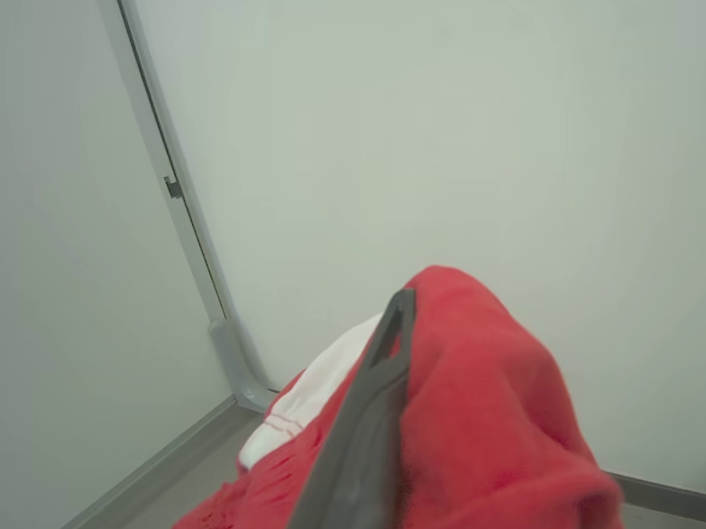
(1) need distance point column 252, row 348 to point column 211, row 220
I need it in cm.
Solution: 27.1
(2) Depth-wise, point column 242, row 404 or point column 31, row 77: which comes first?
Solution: point column 31, row 77
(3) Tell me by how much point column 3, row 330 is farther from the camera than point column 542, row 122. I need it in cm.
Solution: 20.0
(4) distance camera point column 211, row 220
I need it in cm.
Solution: 85.6
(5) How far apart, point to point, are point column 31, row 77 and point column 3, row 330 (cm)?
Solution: 33.7
